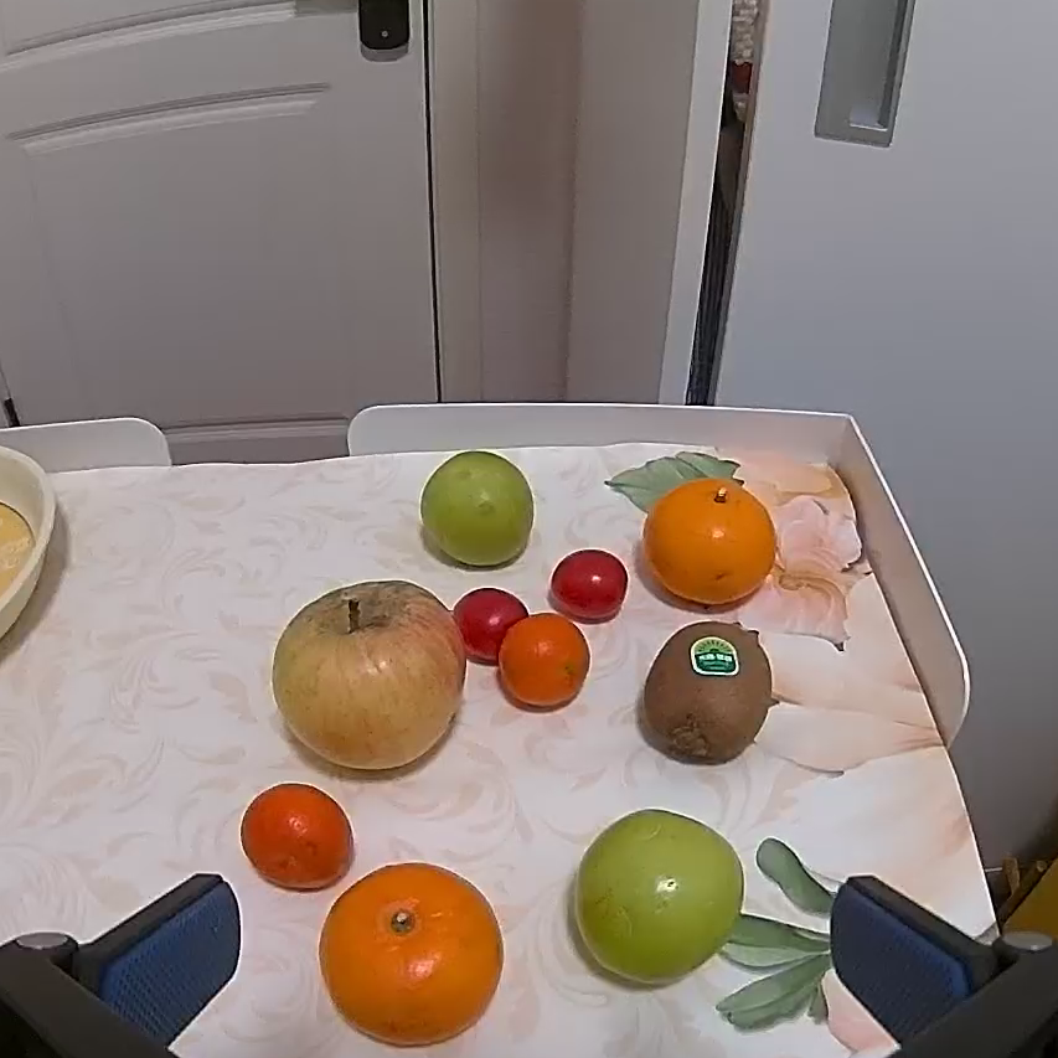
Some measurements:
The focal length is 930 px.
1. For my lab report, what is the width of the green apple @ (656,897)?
5.2 centimetres.
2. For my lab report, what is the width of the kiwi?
4.8 centimetres.
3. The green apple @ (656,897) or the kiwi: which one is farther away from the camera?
The kiwi.
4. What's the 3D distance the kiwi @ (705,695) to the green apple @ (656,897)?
9.4 centimetres.
